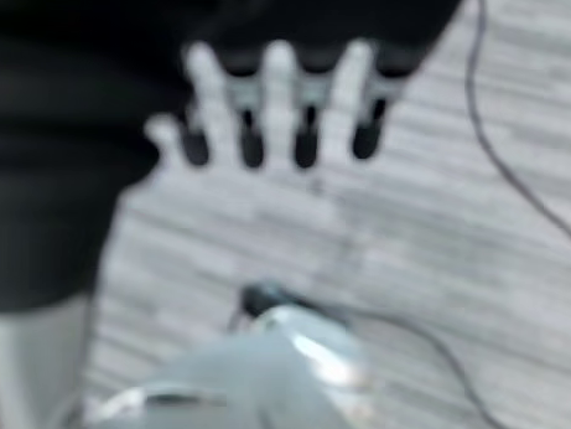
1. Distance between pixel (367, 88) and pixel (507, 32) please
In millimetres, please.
742 mm or so.
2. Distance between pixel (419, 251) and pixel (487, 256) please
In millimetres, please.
105 mm or so.
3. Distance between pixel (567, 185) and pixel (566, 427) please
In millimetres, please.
368 mm or so.
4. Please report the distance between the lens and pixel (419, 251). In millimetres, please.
Maybe 658 mm.
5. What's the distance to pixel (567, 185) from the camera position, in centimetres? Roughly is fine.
Pixel (567, 185) sits about 63 cm away.
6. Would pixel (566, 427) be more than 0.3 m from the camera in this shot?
Yes
